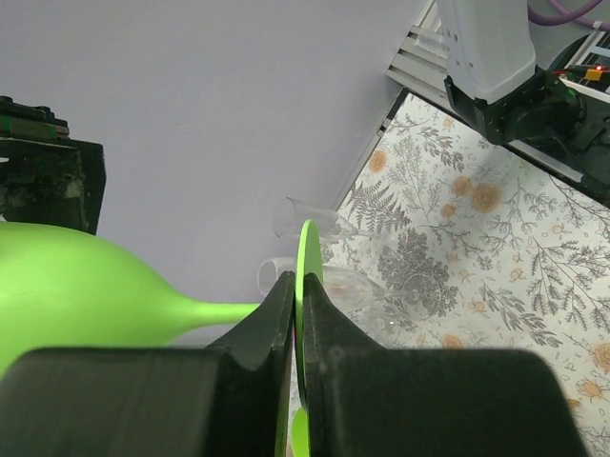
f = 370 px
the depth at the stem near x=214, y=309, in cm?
15.0

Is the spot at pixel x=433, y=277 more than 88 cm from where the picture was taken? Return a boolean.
False

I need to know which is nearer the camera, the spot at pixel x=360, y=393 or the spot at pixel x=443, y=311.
spot at pixel x=360, y=393

